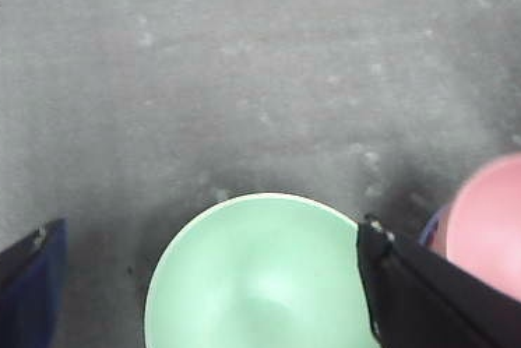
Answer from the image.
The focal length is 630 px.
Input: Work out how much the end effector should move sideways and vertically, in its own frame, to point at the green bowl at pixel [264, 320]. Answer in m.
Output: 0.033 m right, 0.198 m down
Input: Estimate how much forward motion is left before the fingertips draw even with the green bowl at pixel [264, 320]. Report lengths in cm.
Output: around 22.0 cm
